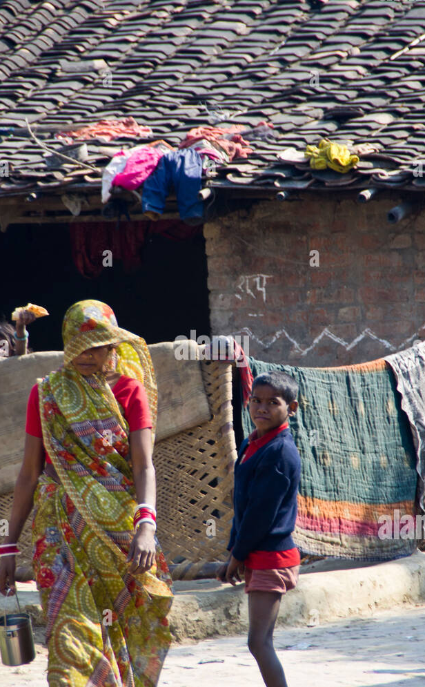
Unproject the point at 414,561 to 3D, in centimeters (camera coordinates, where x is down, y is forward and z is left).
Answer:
(128, 1194, -118)

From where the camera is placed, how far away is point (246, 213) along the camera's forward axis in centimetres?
1512

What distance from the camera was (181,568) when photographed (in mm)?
10551

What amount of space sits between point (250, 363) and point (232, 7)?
30.6 feet

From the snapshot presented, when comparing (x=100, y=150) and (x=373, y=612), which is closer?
(x=373, y=612)

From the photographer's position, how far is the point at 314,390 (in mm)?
11552

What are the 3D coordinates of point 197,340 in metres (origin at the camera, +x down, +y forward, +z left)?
(-0.02, 14.57, 0.11)

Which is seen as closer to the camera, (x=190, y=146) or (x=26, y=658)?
(x=26, y=658)

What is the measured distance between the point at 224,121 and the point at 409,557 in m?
5.23

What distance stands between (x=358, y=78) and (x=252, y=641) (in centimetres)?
1090

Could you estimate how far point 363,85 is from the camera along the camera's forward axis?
16.8m

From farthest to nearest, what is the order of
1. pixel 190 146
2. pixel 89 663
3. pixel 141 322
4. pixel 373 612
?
pixel 141 322
pixel 190 146
pixel 373 612
pixel 89 663

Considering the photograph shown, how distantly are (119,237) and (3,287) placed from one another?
2.66 m

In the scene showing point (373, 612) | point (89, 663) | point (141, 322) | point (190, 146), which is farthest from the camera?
point (141, 322)

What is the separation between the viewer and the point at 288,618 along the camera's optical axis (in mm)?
10562

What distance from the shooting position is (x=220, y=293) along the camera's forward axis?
1535cm

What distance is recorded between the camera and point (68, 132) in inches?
640

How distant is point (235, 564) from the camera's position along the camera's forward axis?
6.90 metres

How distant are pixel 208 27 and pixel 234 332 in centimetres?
471

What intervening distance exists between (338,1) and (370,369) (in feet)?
25.8

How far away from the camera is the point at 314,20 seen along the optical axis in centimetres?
1889

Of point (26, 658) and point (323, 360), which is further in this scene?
point (323, 360)

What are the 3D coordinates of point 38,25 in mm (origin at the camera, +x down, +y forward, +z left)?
(-3121, 20092, 1710)
